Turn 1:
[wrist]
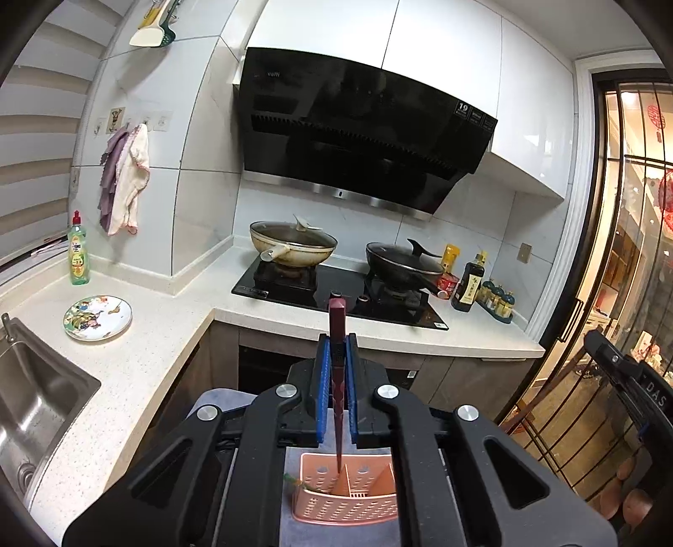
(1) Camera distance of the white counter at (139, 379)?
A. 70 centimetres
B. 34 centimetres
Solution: B.
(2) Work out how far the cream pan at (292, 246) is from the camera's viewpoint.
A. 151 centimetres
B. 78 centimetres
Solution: B.
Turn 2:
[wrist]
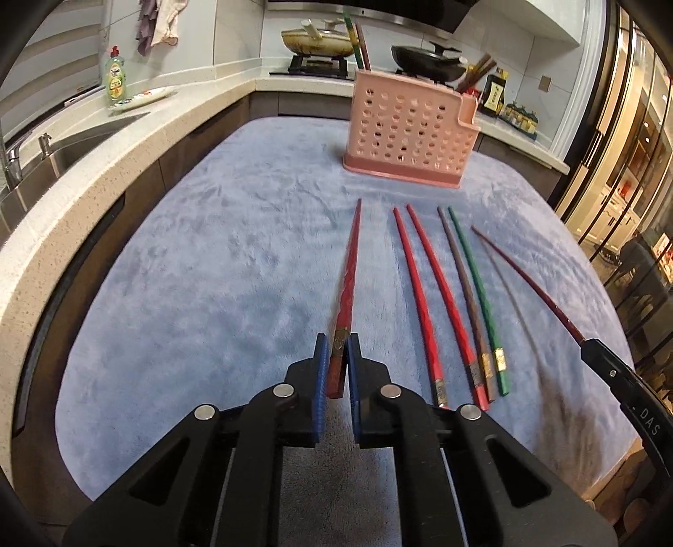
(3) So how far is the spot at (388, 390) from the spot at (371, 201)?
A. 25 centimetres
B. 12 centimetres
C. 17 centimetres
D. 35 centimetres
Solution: A.
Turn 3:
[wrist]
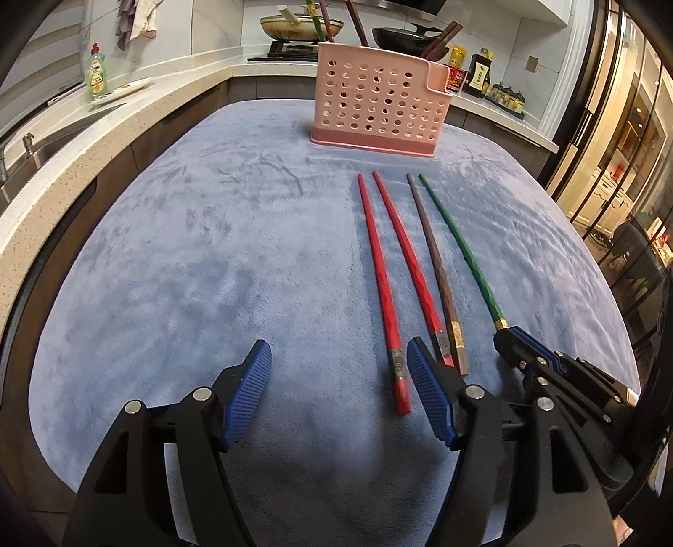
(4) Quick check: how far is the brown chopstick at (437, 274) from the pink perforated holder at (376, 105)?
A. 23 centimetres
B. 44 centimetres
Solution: A.
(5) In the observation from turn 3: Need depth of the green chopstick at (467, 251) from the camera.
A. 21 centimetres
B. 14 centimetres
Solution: A.
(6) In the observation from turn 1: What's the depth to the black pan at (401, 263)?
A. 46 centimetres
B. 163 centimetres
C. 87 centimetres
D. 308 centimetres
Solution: C.
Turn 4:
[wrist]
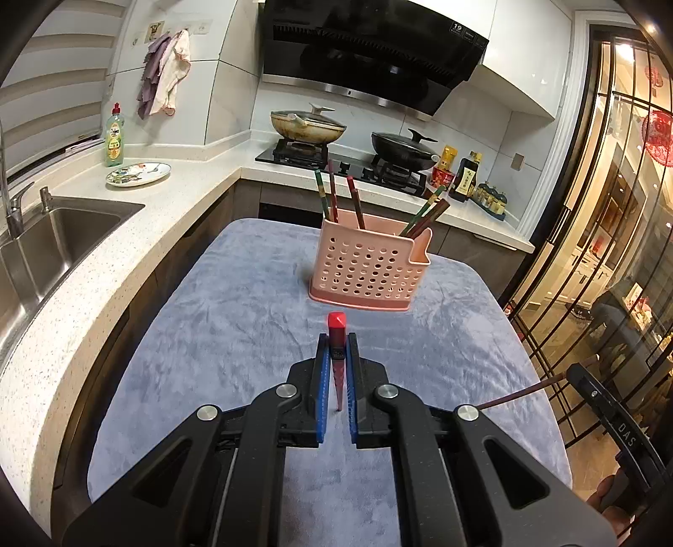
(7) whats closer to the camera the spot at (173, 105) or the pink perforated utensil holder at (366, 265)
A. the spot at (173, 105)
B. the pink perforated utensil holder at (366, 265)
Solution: B.
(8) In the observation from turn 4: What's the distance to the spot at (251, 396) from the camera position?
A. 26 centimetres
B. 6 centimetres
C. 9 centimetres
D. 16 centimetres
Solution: A.
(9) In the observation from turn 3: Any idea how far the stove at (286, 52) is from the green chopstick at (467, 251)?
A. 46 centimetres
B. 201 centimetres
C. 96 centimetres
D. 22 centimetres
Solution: C.
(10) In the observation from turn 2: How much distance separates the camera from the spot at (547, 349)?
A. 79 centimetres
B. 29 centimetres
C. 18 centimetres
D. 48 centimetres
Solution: C.
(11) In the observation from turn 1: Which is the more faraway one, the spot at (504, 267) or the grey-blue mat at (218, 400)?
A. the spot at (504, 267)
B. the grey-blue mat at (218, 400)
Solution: A.
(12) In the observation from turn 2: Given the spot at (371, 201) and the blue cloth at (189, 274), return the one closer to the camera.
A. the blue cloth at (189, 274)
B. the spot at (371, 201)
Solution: A.
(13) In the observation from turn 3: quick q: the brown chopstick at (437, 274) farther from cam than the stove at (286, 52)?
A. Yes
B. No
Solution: B.
